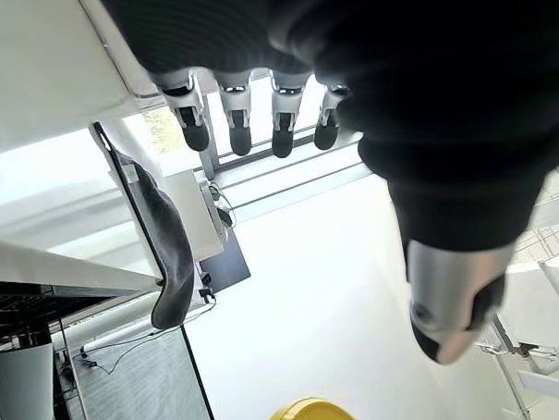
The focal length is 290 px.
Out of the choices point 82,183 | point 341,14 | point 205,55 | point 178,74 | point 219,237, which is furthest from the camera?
point 219,237

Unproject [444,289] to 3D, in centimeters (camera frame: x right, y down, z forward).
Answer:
(4.3, 2.0, 7.3)

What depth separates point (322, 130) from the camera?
0.167m

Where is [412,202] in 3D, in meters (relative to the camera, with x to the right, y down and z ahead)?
(0.029, -0.002, 0.063)

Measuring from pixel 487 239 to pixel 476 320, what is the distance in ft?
0.093

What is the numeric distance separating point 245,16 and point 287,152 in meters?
0.128

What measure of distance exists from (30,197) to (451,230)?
18.2 centimetres

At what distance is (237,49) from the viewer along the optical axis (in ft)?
0.237

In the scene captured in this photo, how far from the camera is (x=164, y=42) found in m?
0.071

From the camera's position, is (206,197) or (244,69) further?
(206,197)

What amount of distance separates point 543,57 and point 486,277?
0.048 m

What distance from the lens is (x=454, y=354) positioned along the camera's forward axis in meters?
0.086

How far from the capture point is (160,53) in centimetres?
7.6

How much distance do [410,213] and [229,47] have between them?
0.191ft

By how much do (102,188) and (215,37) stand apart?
22.7 centimetres

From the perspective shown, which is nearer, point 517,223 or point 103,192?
point 517,223

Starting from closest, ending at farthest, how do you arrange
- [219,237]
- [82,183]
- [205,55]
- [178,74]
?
[205,55], [178,74], [82,183], [219,237]

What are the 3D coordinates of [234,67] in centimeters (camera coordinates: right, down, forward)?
(-1.2, -3.9, 8.1)

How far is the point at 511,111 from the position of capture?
0.048m

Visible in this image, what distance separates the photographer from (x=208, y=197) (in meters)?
0.942

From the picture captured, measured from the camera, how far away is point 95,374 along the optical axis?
1401 millimetres

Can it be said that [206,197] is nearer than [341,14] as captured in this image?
No

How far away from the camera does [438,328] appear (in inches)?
3.19
